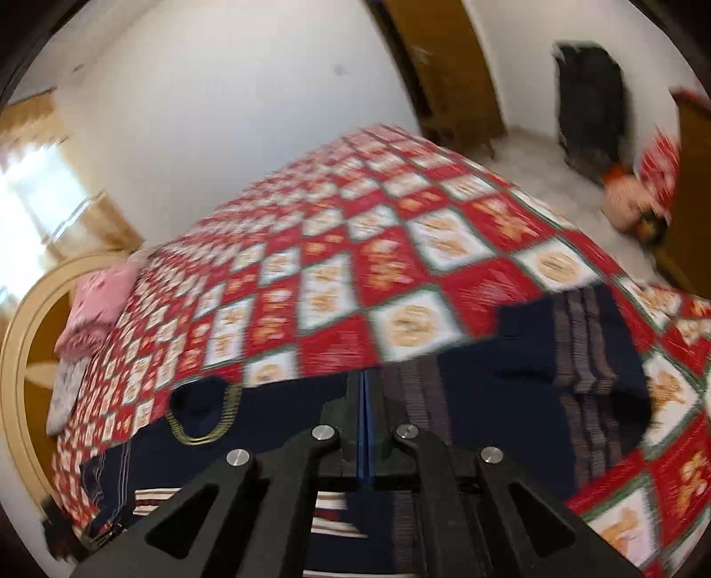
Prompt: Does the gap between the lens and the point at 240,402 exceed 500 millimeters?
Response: no

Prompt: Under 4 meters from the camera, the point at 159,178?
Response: yes

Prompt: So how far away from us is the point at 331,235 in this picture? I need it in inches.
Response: The camera is 18.9 inches from the point at 331,235.

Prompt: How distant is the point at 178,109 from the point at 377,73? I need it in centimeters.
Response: Looks like 146.9 centimeters.

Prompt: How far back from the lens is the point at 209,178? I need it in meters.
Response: The point at 209,178 sits about 1.621 meters away.

